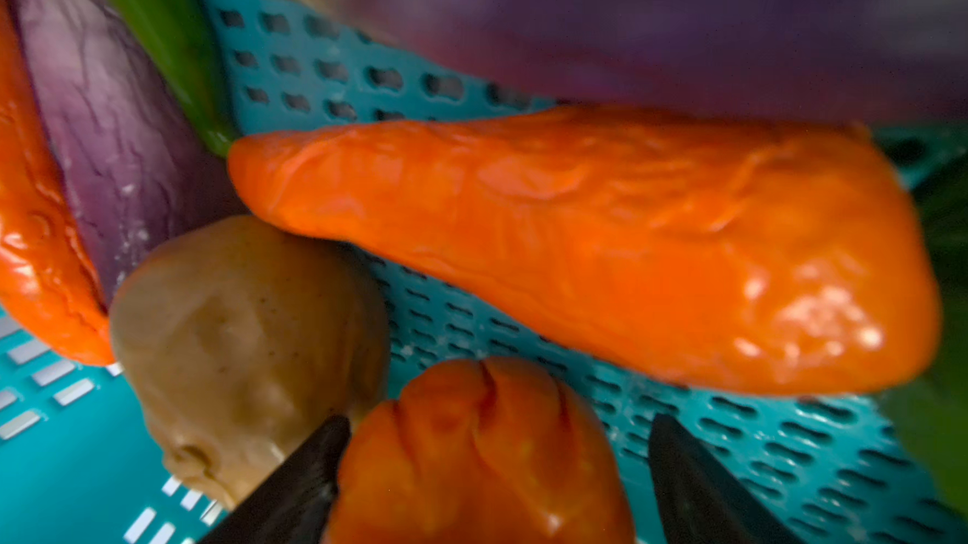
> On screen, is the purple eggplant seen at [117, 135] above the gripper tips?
Yes.
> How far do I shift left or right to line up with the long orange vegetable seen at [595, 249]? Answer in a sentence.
Lining my fingers up with the long orange vegetable seen at [595, 249] takes a sideways move of 0.012 metres to the right.
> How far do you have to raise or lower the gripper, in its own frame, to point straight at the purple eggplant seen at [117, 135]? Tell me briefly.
You'd move 0.065 metres up.
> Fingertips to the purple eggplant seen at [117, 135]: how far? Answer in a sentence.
The straight-line distance between the gripper tips and the purple eggplant seen at [117, 135] is 0.120 metres.
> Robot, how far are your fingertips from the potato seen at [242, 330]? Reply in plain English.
Distance from the fingertips to the potato seen at [242, 330]: 0.064 metres.
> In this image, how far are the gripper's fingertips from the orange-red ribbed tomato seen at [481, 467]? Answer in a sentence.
The orange-red ribbed tomato seen at [481, 467] is located 0.030 metres from the end effector's fingertips.
